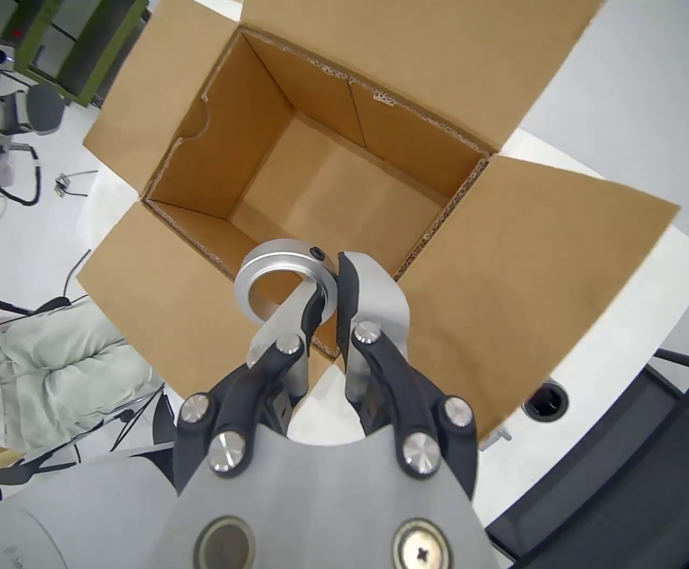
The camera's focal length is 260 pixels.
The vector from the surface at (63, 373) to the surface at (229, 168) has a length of 0.796 meters.
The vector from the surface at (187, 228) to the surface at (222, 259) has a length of 0.065 meters.
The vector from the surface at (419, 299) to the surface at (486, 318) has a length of 0.054 meters.
